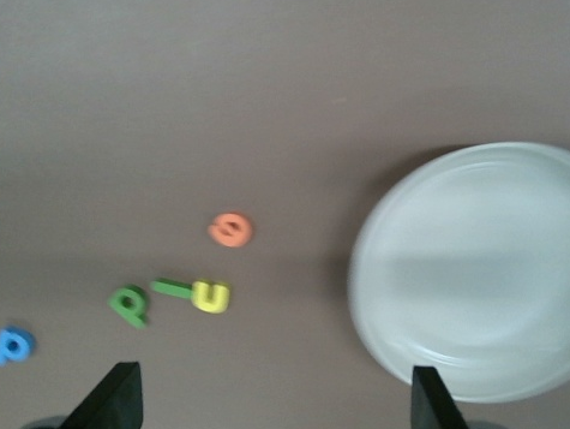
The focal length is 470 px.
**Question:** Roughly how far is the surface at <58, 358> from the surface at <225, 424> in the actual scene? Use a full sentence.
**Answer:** A straight line from the surface at <58, 358> to the surface at <225, 424> would be 0.150 m long.

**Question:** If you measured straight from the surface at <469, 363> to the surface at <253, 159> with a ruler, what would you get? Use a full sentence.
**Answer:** The vector from the surface at <469, 363> to the surface at <253, 159> has a length of 0.234 m.

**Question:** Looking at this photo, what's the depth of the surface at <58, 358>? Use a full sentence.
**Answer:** From the viewpoint of this photo, the surface at <58, 358> is 0.397 m away.

